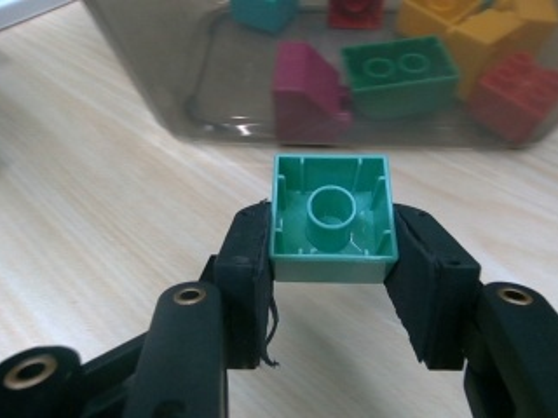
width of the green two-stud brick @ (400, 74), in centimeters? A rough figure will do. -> Just about 4 cm.
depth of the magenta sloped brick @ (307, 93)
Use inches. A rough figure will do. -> About 6 in from the camera.
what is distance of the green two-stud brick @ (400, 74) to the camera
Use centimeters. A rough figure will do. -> Its depth is about 14 cm.
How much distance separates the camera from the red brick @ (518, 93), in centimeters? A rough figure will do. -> It's about 15 cm away.
